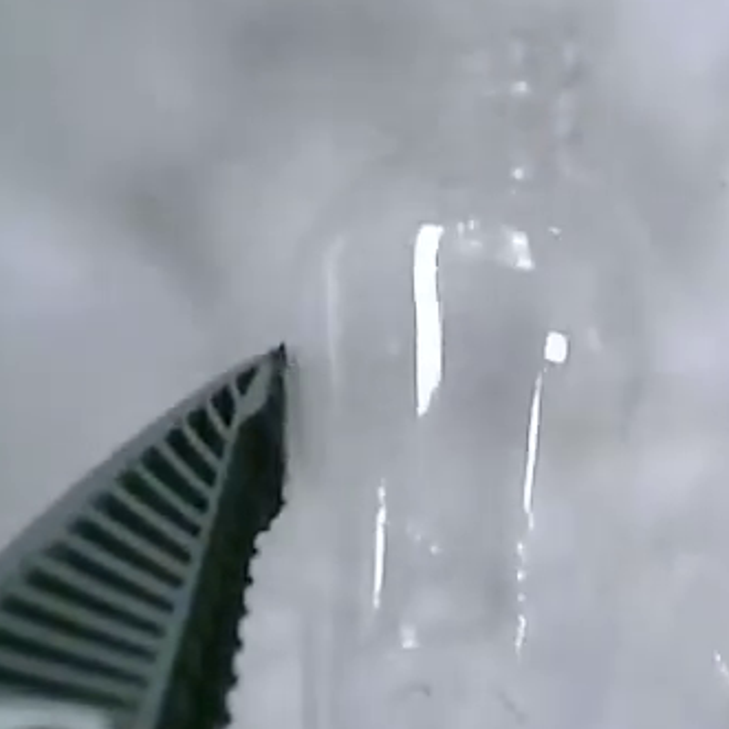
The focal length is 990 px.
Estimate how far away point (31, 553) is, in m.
0.090
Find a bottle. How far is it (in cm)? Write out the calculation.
Location: (468, 351)
Edge pixels: (302, 393), (630, 407)
Size in pixels = sqrt((630 - 302)^2 + (407 - 393)^2) = 328 px
Real size: about 4.9 cm
Depth = focal length * real size / size in pixels = 990 * 4.9 / 328 = 14.8 cm
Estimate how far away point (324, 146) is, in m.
0.131
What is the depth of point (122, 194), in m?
0.133
